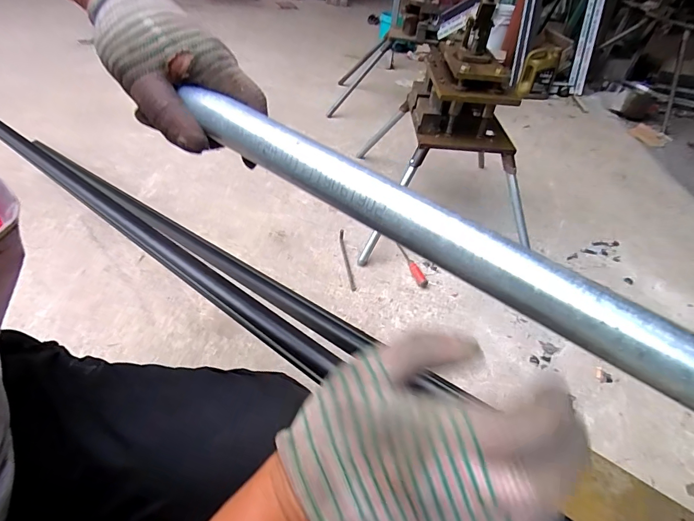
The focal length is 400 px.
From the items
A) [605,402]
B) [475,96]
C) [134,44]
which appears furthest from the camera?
[475,96]

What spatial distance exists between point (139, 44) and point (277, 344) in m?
0.299

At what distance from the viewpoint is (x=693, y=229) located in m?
1.324

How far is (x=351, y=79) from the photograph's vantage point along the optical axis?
7.642 ft

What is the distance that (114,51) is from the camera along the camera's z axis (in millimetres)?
270

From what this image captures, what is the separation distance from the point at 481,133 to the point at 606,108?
1.684m

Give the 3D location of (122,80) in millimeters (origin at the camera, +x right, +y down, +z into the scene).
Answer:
(-156, -125, 276)

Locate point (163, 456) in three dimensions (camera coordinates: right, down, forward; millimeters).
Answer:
(-147, 157, 317)

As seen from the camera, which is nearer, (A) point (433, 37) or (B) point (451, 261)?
(B) point (451, 261)

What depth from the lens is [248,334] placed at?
97.8 centimetres

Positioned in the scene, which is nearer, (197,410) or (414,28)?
(197,410)

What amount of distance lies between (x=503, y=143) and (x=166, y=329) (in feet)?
3.307

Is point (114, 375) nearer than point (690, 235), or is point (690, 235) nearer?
point (114, 375)

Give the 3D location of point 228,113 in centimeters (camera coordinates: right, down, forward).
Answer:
(-8.4, -10.5, 28.1)

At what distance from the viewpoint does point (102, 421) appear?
1.078 ft

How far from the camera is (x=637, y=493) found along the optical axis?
365mm

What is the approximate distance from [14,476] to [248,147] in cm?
32.1

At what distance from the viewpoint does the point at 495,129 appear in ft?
3.810

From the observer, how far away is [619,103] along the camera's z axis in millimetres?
2266

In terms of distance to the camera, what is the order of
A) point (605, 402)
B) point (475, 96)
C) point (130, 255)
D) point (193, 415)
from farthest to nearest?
point (130, 255)
point (475, 96)
point (605, 402)
point (193, 415)

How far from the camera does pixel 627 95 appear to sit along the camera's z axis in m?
2.227

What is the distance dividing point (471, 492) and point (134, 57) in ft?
1.070

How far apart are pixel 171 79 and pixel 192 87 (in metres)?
0.015
